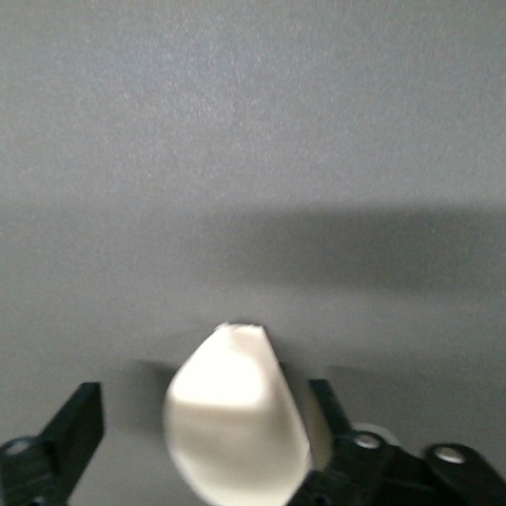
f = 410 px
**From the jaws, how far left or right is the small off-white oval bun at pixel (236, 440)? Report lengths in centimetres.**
My estimate is 1.2 centimetres right.

